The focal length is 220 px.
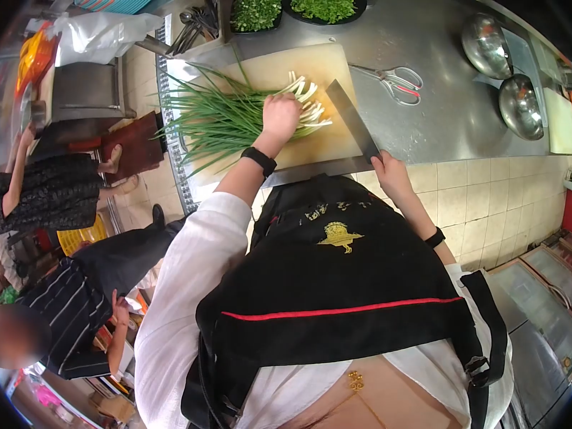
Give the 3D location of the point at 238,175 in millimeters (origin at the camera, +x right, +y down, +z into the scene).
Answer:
(-83, -68, 368)

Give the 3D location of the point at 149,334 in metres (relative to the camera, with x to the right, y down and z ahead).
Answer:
(-0.130, 0.114, 0.155)

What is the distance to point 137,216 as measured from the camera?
1389 mm

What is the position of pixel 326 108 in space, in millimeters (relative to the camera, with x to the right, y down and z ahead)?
(95, -247, 461)

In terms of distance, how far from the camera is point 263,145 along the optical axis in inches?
14.95

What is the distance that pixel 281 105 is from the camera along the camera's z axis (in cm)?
38.5

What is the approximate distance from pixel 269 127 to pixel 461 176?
1382 mm

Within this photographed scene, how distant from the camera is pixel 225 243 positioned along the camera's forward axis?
295 millimetres

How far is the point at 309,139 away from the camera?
1.613ft

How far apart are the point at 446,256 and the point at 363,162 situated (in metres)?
0.297

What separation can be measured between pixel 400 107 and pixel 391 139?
0.091 m

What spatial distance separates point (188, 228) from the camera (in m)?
0.297

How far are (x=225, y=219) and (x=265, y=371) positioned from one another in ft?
0.762

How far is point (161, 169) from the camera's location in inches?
53.11

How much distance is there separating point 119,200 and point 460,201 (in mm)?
2548

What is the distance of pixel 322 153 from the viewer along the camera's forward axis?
49.5cm

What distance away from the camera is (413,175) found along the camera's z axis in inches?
45.78
